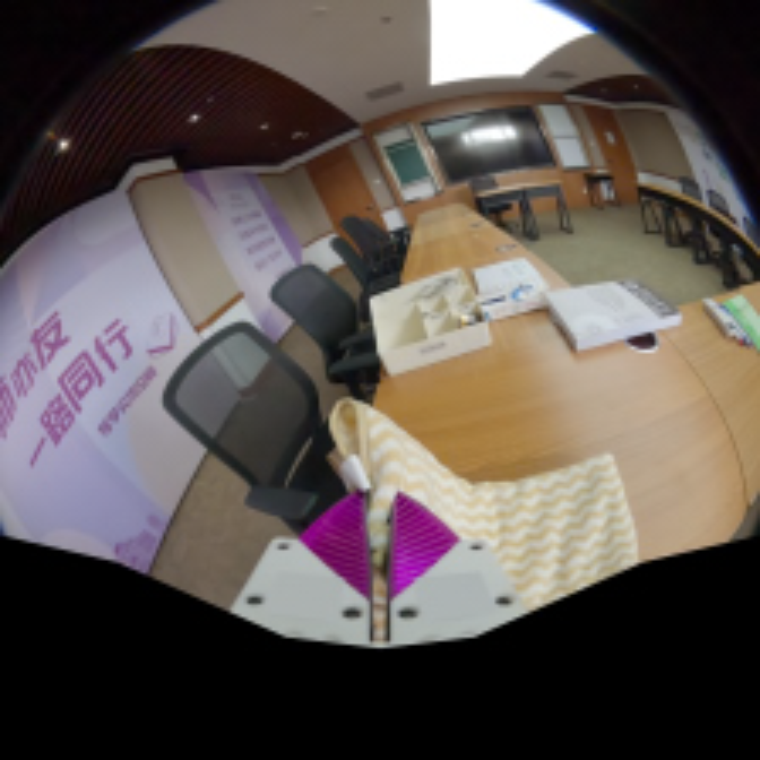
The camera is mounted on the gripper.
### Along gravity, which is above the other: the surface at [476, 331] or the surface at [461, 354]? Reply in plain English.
It's the surface at [476, 331].

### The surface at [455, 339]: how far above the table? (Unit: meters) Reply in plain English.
It's 0.035 metres up.

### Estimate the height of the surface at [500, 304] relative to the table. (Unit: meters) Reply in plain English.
It's 0.031 metres up.

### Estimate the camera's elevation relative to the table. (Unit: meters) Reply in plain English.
The camera is at 0.315 metres.

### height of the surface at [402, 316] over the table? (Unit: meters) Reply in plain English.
It's 0.072 metres up.

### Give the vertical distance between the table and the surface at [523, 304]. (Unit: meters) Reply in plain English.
It's 0.021 metres up.

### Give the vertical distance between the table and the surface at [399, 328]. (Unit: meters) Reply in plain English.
It's 0.055 metres up.

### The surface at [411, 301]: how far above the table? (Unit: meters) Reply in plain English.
Its height is 0.091 metres.

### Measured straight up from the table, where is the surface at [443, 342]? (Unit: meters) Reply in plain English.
It's 0.037 metres up.

